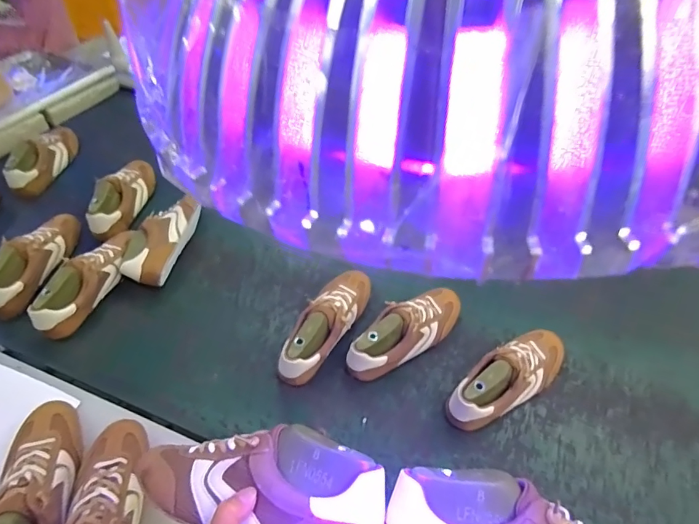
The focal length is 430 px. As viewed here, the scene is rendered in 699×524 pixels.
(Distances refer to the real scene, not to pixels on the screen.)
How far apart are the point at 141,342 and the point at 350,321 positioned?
1.272 ft

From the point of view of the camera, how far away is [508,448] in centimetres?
67.9

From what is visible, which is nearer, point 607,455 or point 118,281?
point 607,455

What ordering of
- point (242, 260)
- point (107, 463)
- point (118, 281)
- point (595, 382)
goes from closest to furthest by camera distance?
point (107, 463)
point (595, 382)
point (118, 281)
point (242, 260)

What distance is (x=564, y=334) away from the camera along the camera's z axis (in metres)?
0.809

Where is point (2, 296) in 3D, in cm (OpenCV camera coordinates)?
(-61.5, 6.0, 76.2)

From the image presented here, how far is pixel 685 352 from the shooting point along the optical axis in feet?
2.653

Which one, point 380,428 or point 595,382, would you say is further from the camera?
point 595,382

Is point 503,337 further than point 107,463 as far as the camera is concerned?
Yes

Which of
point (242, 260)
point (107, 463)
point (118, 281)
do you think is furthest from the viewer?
point (242, 260)

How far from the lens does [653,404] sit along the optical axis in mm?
747

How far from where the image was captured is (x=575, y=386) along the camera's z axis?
0.754 m

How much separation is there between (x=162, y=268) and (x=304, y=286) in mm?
277

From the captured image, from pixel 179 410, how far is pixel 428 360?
434 mm

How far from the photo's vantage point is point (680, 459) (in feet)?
2.252

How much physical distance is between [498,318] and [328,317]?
0.335m

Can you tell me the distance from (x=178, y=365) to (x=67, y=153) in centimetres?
71.9

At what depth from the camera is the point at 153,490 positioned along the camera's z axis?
0.393 meters

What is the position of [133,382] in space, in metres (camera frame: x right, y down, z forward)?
(-0.378, 0.212, 0.755)

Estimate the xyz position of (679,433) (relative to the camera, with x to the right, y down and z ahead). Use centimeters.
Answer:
(54.6, 28.4, 71.3)

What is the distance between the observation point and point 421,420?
698 millimetres

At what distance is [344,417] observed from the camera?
696 millimetres

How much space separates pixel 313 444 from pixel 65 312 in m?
0.600
